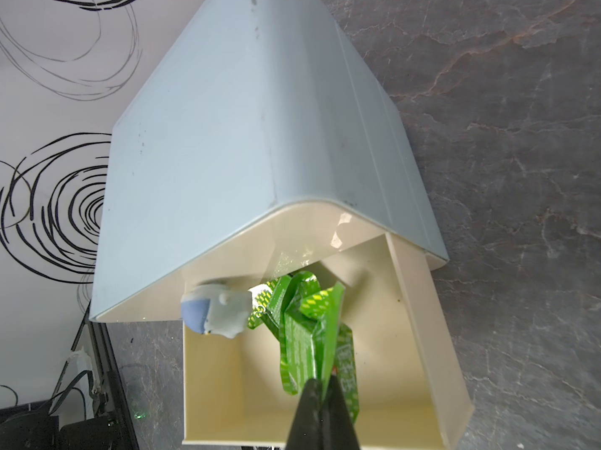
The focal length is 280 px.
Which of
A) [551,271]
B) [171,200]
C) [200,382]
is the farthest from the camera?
[200,382]

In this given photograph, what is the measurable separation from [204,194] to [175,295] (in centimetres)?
6.4

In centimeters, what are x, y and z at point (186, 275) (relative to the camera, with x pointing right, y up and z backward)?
(-4.7, -2.0, -12.3)

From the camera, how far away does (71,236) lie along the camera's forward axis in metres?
0.607

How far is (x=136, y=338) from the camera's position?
1.650 ft

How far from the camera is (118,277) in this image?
152 mm

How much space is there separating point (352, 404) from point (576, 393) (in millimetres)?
142

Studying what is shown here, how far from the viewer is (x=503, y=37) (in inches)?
8.05

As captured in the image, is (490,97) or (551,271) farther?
(490,97)

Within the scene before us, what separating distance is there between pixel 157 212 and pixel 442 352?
141mm

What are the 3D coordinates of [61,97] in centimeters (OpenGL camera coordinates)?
(-40.7, 20.3, -51.5)

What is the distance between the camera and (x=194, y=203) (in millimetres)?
114

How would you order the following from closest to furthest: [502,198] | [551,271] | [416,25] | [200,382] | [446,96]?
[551,271] < [502,198] < [200,382] < [446,96] < [416,25]

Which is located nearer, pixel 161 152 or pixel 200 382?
pixel 161 152

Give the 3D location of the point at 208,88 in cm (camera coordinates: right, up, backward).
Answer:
(-4.0, 5.6, -12.7)

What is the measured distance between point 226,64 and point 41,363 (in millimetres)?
853

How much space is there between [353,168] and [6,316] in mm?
798

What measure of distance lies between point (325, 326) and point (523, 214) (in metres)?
0.166

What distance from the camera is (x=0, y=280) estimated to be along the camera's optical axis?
570mm

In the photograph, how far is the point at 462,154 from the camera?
207mm

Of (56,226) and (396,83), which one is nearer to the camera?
(396,83)

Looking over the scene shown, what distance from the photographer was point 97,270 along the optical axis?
177 millimetres

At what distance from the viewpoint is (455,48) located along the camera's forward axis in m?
0.228
